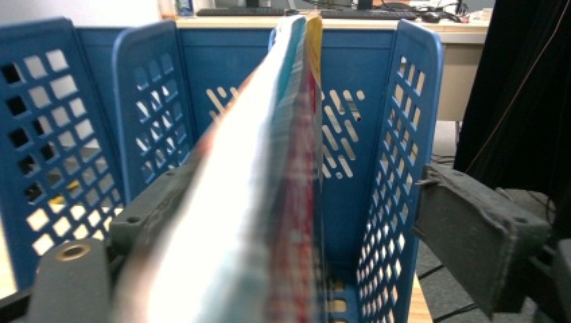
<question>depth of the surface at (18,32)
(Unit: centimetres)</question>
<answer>18.3</answer>
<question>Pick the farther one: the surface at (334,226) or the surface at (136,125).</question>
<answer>surface at (334,226)</answer>
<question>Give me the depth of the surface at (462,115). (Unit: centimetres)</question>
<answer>135.0</answer>
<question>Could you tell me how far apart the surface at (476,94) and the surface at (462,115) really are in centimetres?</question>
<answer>33.0</answer>
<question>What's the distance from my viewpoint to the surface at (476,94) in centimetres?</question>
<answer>105.0</answer>
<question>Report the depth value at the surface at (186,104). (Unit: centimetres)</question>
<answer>24.3</answer>
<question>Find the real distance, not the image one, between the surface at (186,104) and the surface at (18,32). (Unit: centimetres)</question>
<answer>11.0</answer>
